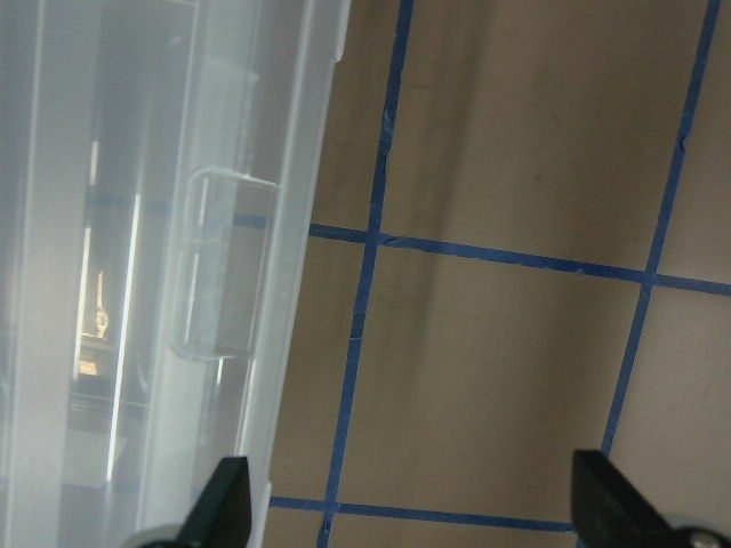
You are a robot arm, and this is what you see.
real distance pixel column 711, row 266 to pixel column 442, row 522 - 32.5cm
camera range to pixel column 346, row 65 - 40.0cm
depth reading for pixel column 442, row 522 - 48.1cm
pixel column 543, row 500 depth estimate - 48.5cm
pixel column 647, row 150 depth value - 43.0cm
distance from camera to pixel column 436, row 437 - 46.5cm
